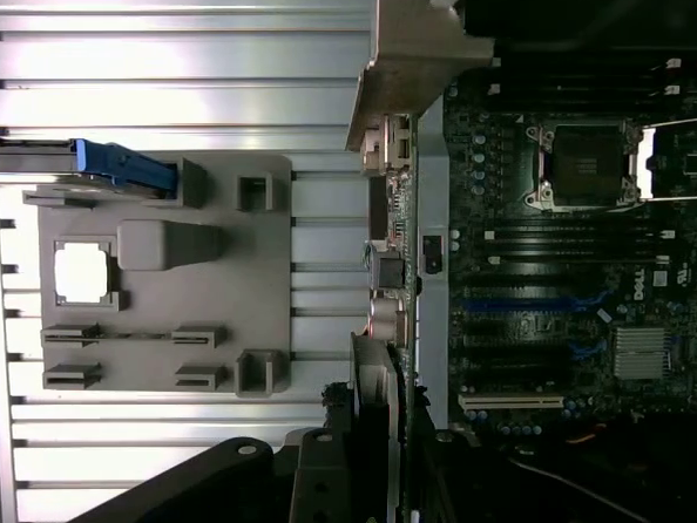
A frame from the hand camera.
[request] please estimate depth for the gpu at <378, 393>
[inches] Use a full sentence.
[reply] The z-distance from the camera to the gpu at <378, 393> is 5.0 in.
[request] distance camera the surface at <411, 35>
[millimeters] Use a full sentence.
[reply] The range from the camera to the surface at <411, 35> is 91 mm.
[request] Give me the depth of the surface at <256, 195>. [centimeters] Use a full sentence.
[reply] The camera is separated from the surface at <256, 195> by 37.5 cm.
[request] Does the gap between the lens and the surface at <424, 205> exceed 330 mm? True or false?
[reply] false
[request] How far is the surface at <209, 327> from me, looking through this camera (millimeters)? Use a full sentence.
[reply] The surface at <209, 327> is at a depth of 400 mm.
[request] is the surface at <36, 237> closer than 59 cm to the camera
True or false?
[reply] true
